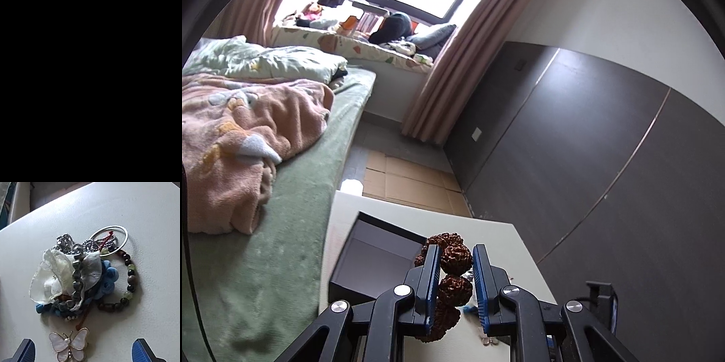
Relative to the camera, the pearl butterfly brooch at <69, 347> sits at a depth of 15.0 cm.
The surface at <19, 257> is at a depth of 25.0 cm.
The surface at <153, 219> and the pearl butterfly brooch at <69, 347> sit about 17.5 cm from each other.
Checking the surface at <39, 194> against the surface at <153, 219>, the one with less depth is the surface at <153, 219>.
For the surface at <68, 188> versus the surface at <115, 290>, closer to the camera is the surface at <115, 290>.
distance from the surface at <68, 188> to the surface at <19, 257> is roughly 116.7 cm
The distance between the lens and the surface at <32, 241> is 26.0 cm.
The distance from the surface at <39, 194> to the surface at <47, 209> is 123.3 cm.
